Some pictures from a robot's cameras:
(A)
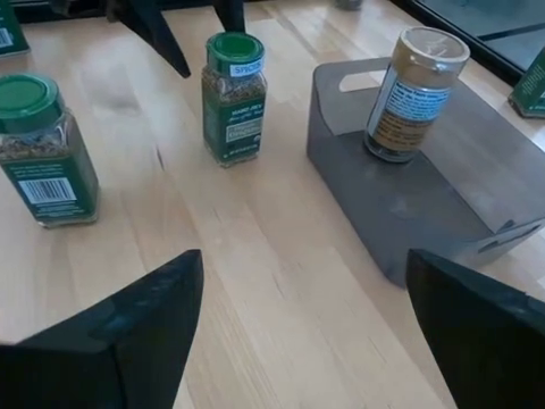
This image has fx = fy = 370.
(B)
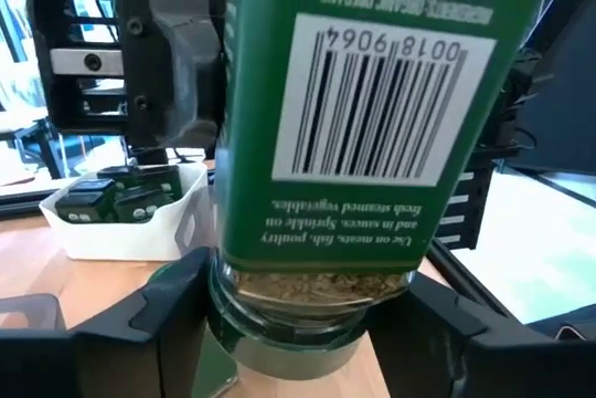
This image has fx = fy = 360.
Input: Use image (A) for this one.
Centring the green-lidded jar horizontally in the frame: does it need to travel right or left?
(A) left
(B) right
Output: (B) right
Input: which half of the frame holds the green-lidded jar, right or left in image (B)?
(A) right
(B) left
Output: (B) left
